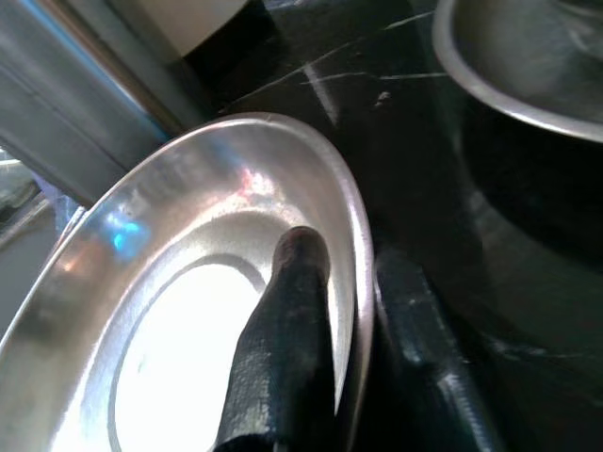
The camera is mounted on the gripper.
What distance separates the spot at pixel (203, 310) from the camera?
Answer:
about 16.2 cm
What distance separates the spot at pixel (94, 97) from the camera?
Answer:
about 20.9 cm
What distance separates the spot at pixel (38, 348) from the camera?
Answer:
about 18.1 cm
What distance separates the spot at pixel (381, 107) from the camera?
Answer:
about 18.7 cm
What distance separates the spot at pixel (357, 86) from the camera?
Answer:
about 21.3 cm
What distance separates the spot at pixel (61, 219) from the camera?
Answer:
about 32.0 cm
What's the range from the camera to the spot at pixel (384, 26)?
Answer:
about 24.0 cm
